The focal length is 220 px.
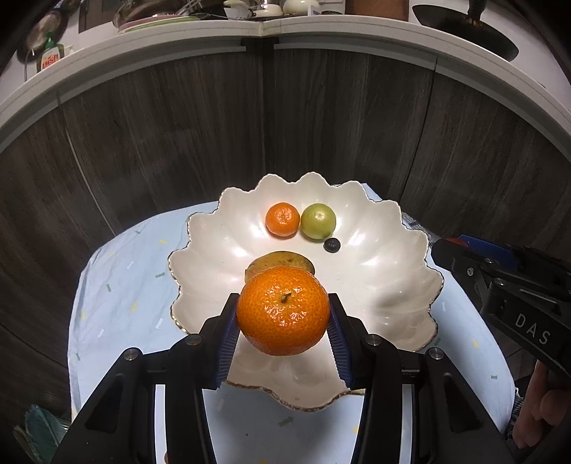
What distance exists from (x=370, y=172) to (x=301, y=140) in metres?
0.184

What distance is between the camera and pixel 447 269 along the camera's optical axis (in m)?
0.115

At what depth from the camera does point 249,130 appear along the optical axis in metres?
0.508

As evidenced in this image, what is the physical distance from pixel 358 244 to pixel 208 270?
0.200m

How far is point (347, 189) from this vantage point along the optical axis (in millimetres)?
297

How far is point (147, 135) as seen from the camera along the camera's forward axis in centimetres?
31.4

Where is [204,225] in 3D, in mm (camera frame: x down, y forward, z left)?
(-20, 253, 94)

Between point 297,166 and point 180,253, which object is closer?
point 180,253

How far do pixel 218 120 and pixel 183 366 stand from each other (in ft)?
1.611

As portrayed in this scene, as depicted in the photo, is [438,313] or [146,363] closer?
[146,363]

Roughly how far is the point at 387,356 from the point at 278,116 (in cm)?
55.0

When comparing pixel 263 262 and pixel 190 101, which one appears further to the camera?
pixel 190 101

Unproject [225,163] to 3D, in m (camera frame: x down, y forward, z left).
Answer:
(-0.195, 0.507, 0.142)

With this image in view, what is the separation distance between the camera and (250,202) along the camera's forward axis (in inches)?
11.64

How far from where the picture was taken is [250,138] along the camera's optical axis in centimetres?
52.6

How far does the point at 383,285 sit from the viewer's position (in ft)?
0.808

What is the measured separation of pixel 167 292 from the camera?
0.249m

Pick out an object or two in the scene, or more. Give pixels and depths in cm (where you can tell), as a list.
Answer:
- blueberry (332,244): 28.5 cm
- green round fruit (318,220): 27.6 cm
- white scalloped bowl (374,285): 25.2 cm
- brown-yellow oval fruit (271,263)
